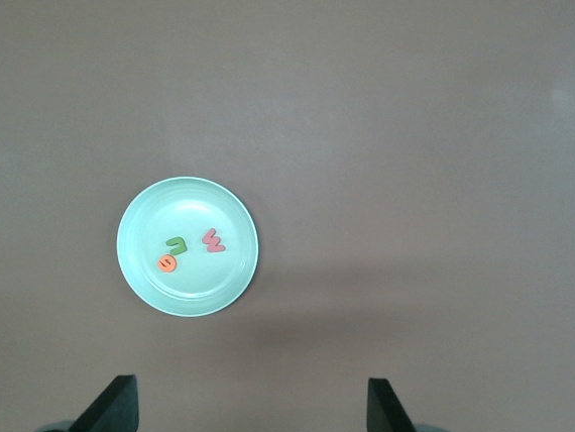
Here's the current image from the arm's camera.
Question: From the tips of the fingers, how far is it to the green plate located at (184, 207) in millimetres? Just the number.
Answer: 432

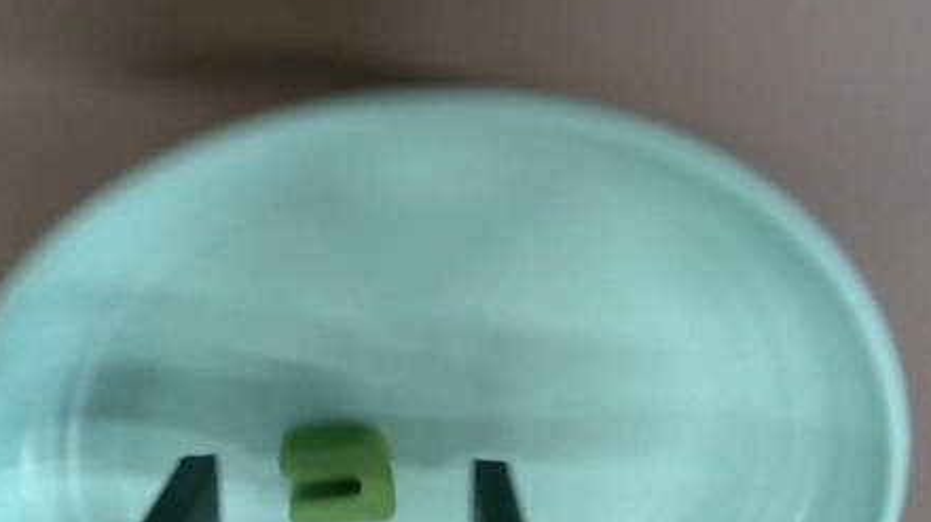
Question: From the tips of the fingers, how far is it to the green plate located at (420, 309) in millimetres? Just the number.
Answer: 42

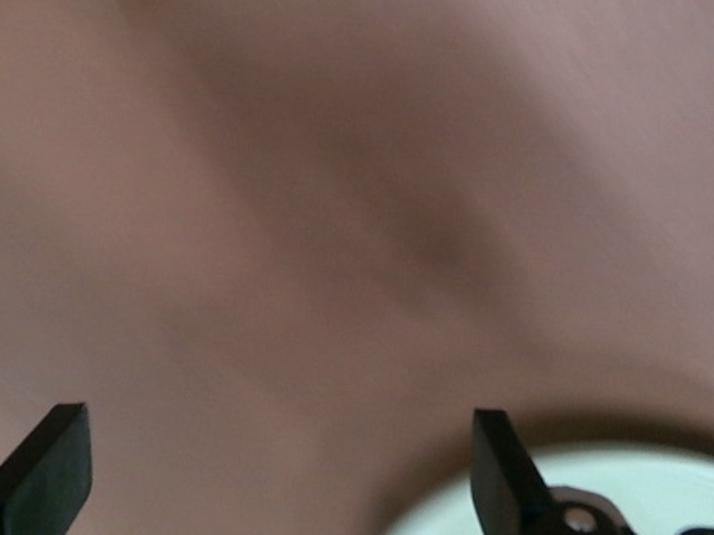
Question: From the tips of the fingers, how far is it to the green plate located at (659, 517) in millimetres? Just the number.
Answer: 157

